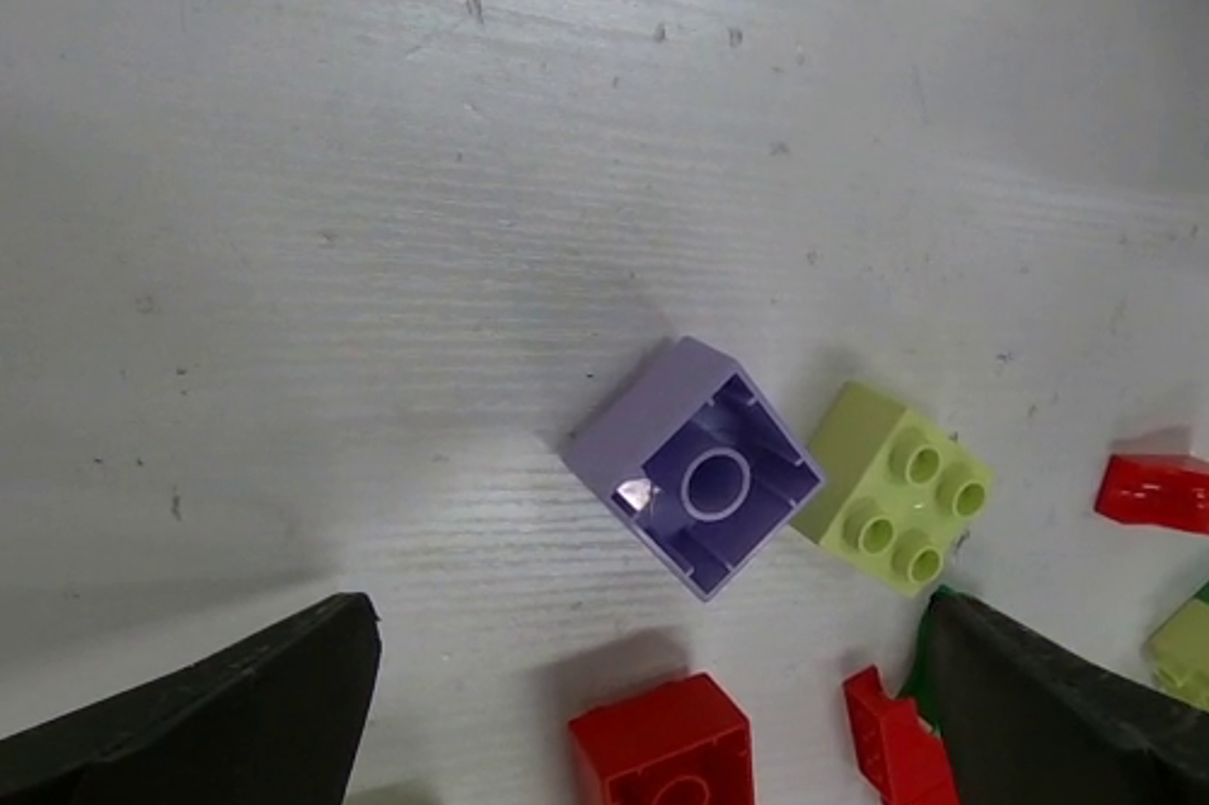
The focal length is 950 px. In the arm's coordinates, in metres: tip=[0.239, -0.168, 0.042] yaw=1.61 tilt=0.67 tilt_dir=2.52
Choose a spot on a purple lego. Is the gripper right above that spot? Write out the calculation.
Purple lego: pixel (692, 460)
Where the gripper would land: (571, 537)
Gap right in the picture ≈ 0.015 m
Gap up in the picture ≈ 0.019 m
Picture right, in the arm's axes = (cos(yaw), sin(yaw)) = (cos(1.61), sin(1.61)) = (-0.039, 0.999)
Picture up, in the arm's axes = (-sin(yaw), cos(yaw)) = (-0.999, -0.039)
Move = gap right × picture right + gap up × picture up = 0.015 × (-0.039, 0.999) + 0.019 × (-0.999, -0.039) = (-0.020, 0.014) m
New position = tip + move = (0.239, -0.168) + (-0.020, 0.014) = (0.219, -0.154) m
Length of the move = √((-0.020)² + 0.014²) = 0.024 m
Lined up (within 0.02 m)? 0.024 ≥ 0.02, so no
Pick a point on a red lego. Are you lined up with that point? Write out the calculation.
Red lego: pixel (661, 757)
Where the gripper would land: (571, 537)
Gap right in the picture ≈ 0.008 m
Gap up in the picture ≈ -0.039 m
Picture right, in the arm's axes = (cos(yaw), sin(yaw)) = (cos(1.61), sin(1.61)) = (-0.039, 0.999)
Picture up, in the arm's axes = (-sin(yaw), cos(yaw)) = (-0.999, -0.039)
Move = gap right × picture right + gap up × picture up = 0.008 × (-0.039, 0.999) + (-0.039) × (-0.999, -0.039) = (0.039, 0.010) m
New position = tip + move = (0.239, -0.168) + (0.039, 0.010) = (0.278, -0.158) m
Length of the move = √(0.039² + 0.010²) = 0.040 m
Lined up (within 0.02 m)? 0.040 ≥ 0.02, so no
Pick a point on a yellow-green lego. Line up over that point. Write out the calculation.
Yellow-green lego: pixel (903, 491)
Where the gripper would land: (571, 537)
Gap right in the picture ≈ 0.062 m
Gap up in the picture ≈ 0.005 m
Picture right, in the arm's axes = (cos(yaw), sin(yaw)) = (cos(1.61), sin(1.61)) = (-0.039, 0.999)
Picture up, in the arm's axes = (-sin(yaw), cos(yaw)) = (-0.999, -0.039)
Move = gap right × picture right + gap up × picture up = 0.062 × (-0.039, 0.999) + 0.005 × (-0.999, -0.039) = (-0.007, 0.062) m
New position = tip + move = (0.239, -0.168) + (-0.007, 0.062) = (0.232, -0.106) m
Length of the move = √((-0.007)² + 0.062²) = 0.062 m
Lined up already (within 0.02 m)? 0.062 ≥ 0.02, so no
